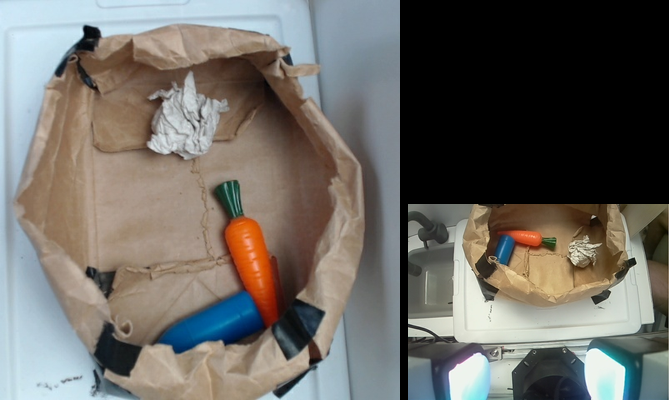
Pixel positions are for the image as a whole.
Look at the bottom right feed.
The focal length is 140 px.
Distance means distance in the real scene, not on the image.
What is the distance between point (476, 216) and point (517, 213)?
0.390 ft

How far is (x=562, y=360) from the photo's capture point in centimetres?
25.5

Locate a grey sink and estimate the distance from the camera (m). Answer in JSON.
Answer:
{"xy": [428, 286], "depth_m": 0.348}

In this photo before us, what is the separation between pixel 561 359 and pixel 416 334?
342 millimetres

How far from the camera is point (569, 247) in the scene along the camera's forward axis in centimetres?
26.4

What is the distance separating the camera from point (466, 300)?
0.972 ft

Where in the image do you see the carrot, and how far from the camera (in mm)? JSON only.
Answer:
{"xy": [524, 237], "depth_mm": 278}

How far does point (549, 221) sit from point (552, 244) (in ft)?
0.204

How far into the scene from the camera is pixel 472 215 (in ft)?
0.639

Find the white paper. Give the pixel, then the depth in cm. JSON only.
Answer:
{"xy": [582, 250], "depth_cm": 24.7}

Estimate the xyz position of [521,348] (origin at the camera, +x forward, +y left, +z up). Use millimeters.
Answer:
(285, 22, -94)

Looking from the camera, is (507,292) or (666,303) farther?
(666,303)

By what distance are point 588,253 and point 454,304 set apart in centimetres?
30.0

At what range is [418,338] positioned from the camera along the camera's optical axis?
30.8 cm

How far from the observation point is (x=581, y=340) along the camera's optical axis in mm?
283

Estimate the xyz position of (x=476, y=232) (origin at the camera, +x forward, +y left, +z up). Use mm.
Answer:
(201, 86, 110)

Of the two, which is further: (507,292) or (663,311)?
(663,311)

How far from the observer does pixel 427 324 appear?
30.0 centimetres

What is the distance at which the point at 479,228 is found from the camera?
0.202 metres

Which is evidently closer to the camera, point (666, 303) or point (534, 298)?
point (534, 298)
